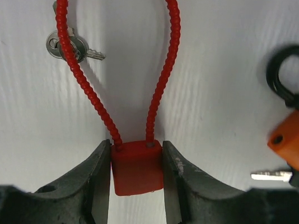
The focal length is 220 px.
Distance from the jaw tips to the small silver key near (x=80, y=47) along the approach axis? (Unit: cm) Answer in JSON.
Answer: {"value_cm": 2.8}
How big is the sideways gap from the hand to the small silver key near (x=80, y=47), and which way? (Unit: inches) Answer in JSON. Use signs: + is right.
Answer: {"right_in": -1.2}
